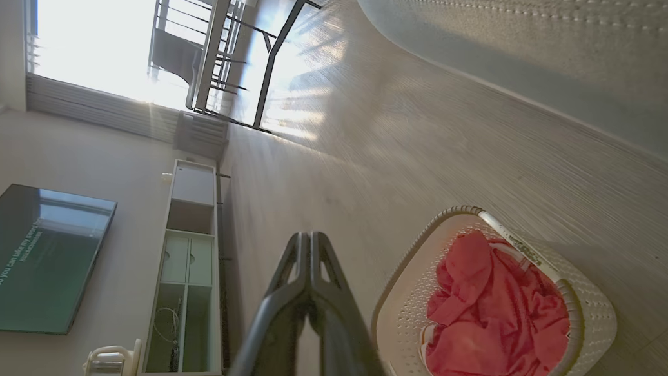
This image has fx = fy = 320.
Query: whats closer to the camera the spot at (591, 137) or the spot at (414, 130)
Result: the spot at (591, 137)
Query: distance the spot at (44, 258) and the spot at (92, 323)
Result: about 0.58 m
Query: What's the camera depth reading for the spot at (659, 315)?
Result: about 0.35 m
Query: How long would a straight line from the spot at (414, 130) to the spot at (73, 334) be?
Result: about 2.22 m
